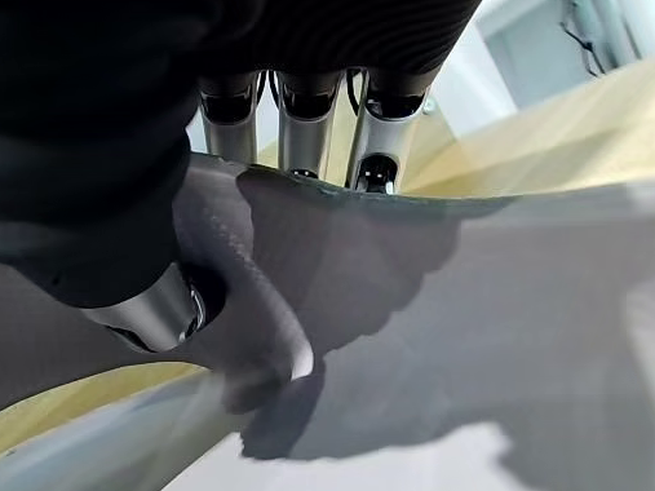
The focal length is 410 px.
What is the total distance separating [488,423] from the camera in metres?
0.089

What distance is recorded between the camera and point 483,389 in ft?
0.315

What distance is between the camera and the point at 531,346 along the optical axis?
0.334ft

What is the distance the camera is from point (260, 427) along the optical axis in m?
0.101

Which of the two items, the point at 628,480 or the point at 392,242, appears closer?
the point at 628,480

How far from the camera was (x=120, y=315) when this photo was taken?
7.5cm

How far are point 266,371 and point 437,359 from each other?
4.6cm

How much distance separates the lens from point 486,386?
0.096 metres

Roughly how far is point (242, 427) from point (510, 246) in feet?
0.276

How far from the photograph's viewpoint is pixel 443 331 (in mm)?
108

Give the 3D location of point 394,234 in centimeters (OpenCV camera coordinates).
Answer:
(1.7, -0.3, 10.8)

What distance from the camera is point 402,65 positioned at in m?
0.089

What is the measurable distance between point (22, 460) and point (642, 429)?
0.467 ft

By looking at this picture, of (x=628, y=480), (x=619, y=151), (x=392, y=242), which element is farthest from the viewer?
(x=619, y=151)

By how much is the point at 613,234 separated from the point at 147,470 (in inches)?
5.23

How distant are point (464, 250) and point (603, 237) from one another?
3.5cm

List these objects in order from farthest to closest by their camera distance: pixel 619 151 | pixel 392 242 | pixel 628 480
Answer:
1. pixel 619 151
2. pixel 392 242
3. pixel 628 480

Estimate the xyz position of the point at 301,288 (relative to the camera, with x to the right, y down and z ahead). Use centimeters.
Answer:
(-0.7, 1.2, 10.9)

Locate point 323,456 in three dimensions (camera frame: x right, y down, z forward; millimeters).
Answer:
(-1, 48, 90)

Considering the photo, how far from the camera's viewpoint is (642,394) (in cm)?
9.0

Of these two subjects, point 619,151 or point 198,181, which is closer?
point 198,181

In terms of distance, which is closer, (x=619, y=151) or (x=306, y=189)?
(x=306, y=189)

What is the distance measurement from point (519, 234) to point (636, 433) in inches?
1.97
